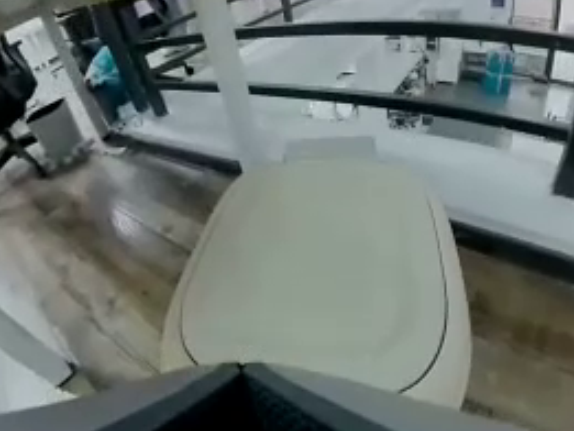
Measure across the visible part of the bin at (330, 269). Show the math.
Actual size ≈ 21.4 cm
Edge pixels: (195, 245), (464, 280)
Size in pixels = √((464 − 195)² + (280 − 245)²) = 271 px
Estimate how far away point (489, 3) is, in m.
4.69
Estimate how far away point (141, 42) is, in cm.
119.3
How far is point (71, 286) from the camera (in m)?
0.89
